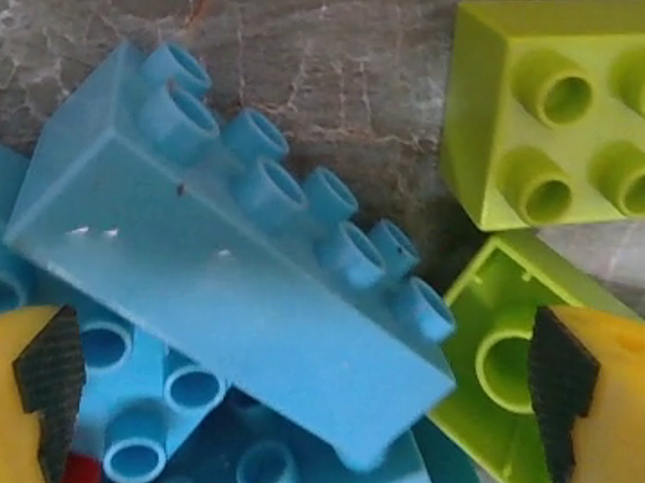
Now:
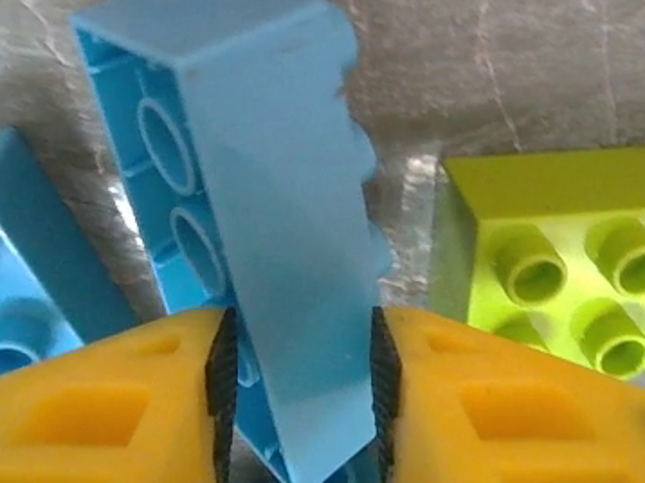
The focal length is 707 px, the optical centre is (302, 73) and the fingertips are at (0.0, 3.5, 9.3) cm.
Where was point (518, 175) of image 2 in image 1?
[538, 10]
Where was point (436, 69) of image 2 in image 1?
out of view
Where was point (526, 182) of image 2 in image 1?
[549, 15]
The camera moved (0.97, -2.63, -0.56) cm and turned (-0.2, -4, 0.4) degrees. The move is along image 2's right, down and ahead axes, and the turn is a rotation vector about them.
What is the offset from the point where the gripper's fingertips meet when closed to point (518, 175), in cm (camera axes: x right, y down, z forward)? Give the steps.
Match in image 1: (538, 10)
Lens distortion: small
Without the rotation = (538, 10) rotated by (0.2, 4, -0.4) degrees = (594, 4)
Disparity in y = 4 - 175 = -171 px
Pixels from centre = 4 - 73 = -69 px
Depth = (focal length · move down - pixels from centre · move ahead) / disparity = (707 · (-2.63) - (-69) · (-0.56)) / (-171) = (-1859.41 - 38.64) / (-171) = -1898.05 / (-171) = 11.1 cm
Right of the camera = (x - centre x) · depth / focal length = (518 - 302) · 11.1 / 707 = 3.4 cm
Down from the camera = (y - centre y) · depth / focal length = (175 - 73) · 11.1 / 707 = 1.6 cm
From the fingertips = (right, down, depth) - fingertips = (3.4, 1.6, 11.1) - (0.0, 3.5, 9.3) = (3.4, -1.9, 1.8) cm
Would the fingertips close on that exact spot? no
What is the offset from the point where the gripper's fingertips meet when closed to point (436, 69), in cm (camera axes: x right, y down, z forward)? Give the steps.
Match in image 1: out of view, so can't triangulate
Estimated depth ≈ 11.1 cm
Right of the camera = (x - centre x) · depth / focal length = (436 - 302) · 11.1 / 707 = 2.1 cm
Down from the camera = (y - centre y) · depth / focal length = (69 - 73) · 11.1 / 707 = -0.1 cm
From the fingertips = (right, down, depth) - fingertips = (2.1, -0.1, 11.1) - (0.0, 3.5, 9.3) = (2.1, -3.6, 1.8) cm
Would the fingertips close on that exact spot? no
